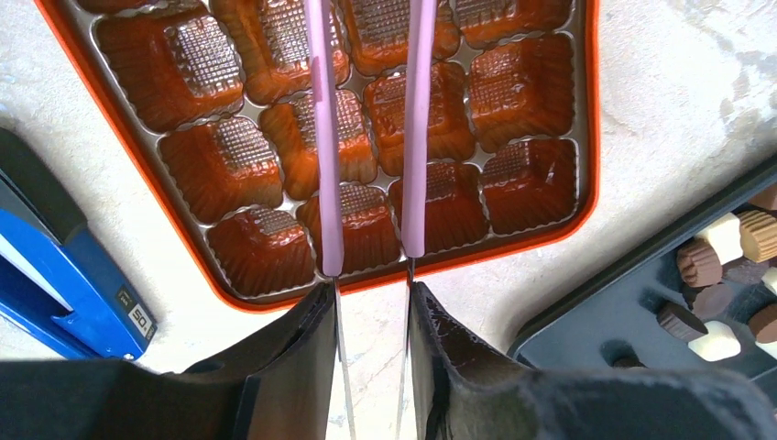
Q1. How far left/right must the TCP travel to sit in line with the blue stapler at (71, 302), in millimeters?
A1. Probably 172 millimeters to the left.

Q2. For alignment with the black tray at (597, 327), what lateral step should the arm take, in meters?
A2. About 0.163 meters to the right.

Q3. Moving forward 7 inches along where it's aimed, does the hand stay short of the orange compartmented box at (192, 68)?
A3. No

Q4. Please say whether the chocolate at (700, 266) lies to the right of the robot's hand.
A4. Yes

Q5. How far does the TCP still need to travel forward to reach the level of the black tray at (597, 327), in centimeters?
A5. About 6.1 centimeters, forward only.

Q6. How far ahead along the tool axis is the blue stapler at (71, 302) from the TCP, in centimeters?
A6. Approx. 3.3 centimeters.

